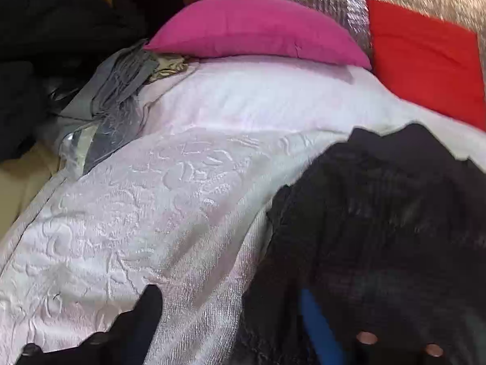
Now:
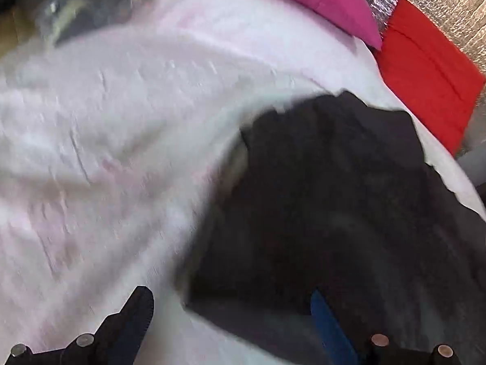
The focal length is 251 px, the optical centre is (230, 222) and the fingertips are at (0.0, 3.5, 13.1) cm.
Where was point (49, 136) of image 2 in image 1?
[99, 259]
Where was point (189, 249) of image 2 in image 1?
[233, 342]
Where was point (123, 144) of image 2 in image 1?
[162, 256]
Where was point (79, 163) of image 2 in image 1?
[129, 281]
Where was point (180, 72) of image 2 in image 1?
[199, 171]
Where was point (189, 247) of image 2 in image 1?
[233, 341]
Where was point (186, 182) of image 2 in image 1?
[222, 282]
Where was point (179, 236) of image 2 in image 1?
[223, 332]
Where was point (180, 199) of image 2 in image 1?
[219, 299]
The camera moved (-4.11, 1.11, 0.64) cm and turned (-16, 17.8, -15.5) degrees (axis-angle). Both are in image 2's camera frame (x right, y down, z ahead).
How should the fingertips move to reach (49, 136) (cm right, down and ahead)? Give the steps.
In image 1: (99, 259)
Lens distortion: too large to triangulate
Depth by eye ≈ 18.6 cm
Right of the camera ≈ -17.6 cm
Down from the camera ≈ -8.4 cm
From the fingertips = (right, down, depth) − fingertips = (-17.6, -8.4, 18.6) − (0.0, 3.5, 13.1) = (-17.6, -11.9, 5.5) cm
Between the fingers? no
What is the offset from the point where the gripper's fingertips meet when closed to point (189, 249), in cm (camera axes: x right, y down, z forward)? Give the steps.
In image 1: (233, 342)
Lens distortion: large, but it has little effect on this depth
Without the rotation = (233, 342) rotated by (16, -17.8, 15.5) degrees = (134, 255)
Shift in x = 134 − 189 = -55 px
Pixels from centre = 134 − 230 = -96 px
Depth = (focal length × move right − pixels from centre × move ahead) / shift = (251 × (-4.11) − (-96) × 0.64) / (-55) = (-1031.61 − (-61.44)) / (-55) = -970.17 / (-55) = 17.6 cm
Right of the camera = (x − centre x) × depth / focal length = (189 − 230) × 17.6 / 251 = -2.9 cm
Down from the camera = (y − centre y) × depth / focal length = (249 − 222) × 17.6 / 251 = 1.9 cm
From the fingertips = (right, down, depth) − fingertips = (-2.9, 1.9, 17.6) − (0.0, 3.5, 13.1) = (-2.9, -1.6, 4.5) cm
Between the fingers? no
